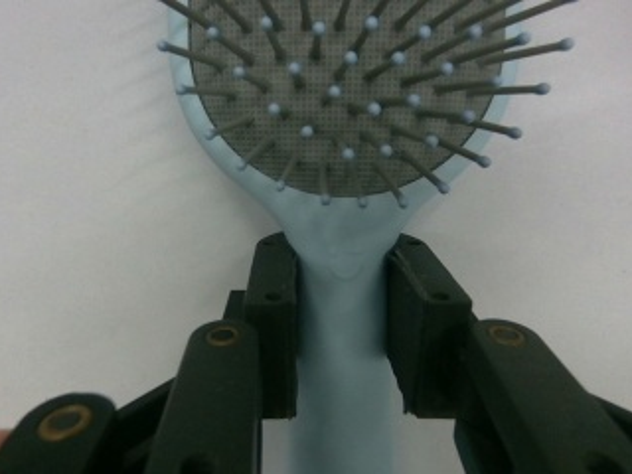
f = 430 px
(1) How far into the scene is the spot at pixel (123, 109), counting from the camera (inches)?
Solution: It's about 4.0 inches away.
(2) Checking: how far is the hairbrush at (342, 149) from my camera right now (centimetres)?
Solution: Its depth is about 7.6 centimetres.
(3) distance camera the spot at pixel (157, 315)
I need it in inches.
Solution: Looks like 4.3 inches.
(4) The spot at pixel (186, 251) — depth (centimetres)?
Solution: Estimated at 10.7 centimetres.
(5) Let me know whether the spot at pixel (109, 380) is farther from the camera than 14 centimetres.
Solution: no
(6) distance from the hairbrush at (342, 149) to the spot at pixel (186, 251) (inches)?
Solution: 2.1 inches
